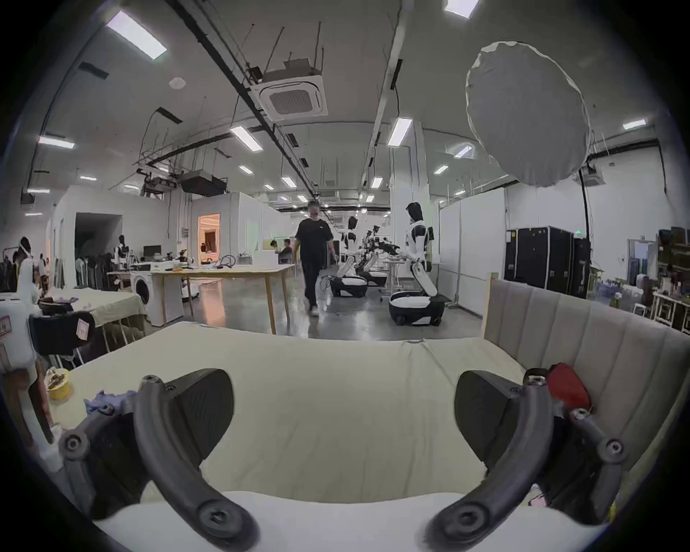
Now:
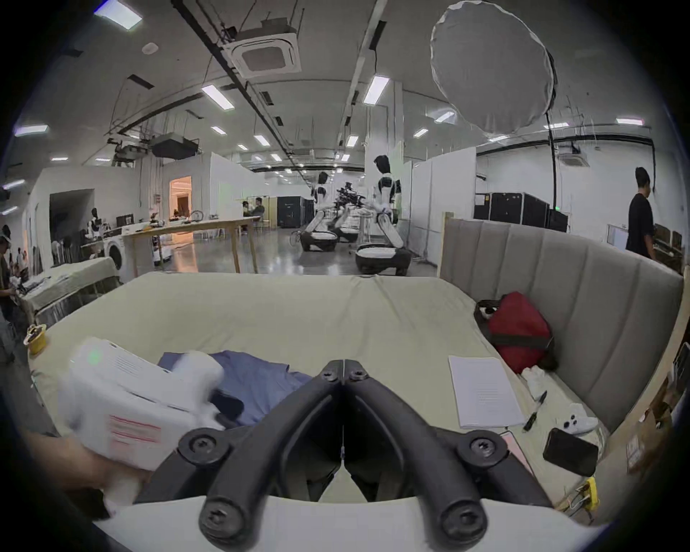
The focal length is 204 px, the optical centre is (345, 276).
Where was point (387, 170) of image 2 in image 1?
[420, 218]
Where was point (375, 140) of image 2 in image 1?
[399, 181]
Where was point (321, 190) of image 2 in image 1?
[352, 236]
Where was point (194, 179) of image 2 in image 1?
[222, 217]
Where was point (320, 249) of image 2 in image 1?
[350, 294]
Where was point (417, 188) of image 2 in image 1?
[445, 230]
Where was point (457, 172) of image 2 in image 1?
[486, 215]
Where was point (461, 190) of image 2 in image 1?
[491, 234]
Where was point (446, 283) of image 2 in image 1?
[492, 345]
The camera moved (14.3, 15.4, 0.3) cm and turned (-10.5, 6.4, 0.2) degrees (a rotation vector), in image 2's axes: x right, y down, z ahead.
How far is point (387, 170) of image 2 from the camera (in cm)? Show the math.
In image 1: (420, 218)
Lens distortion: too large to triangulate
Depth by eye ≈ 235.4 cm
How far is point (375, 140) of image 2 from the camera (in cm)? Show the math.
In image 1: (399, 181)
Lens distortion: too large to triangulate
Depth by eye ≈ 504.5 cm
